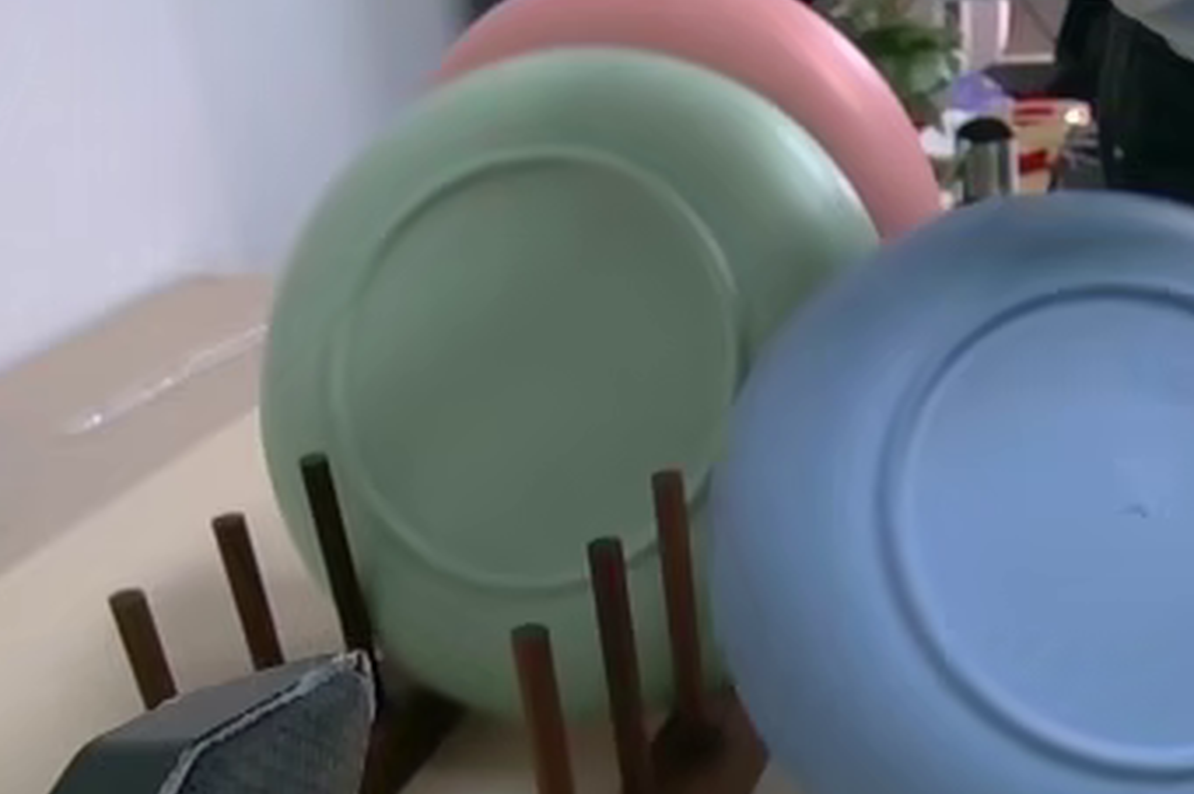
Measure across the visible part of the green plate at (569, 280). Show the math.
True span ≈ 17.9 cm
Opposite edges: (390, 659), (673, 61)
Span in pixels = √((673 − 390)² + (659 − 61)²) = 662 px
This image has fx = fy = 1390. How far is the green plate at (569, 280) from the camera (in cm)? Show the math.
Depth = focal length × true span ÷ span in pixels = 1390 × 17.9 ÷ 662 = 37.6 cm
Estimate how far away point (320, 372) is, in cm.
38.5
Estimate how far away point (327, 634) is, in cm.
44.5
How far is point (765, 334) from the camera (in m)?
0.347
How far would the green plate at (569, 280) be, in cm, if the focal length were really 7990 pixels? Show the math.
Depth = focal length × true span ÷ span in pixels = 7990 × 17.9 ÷ 662 = 216.0 cm
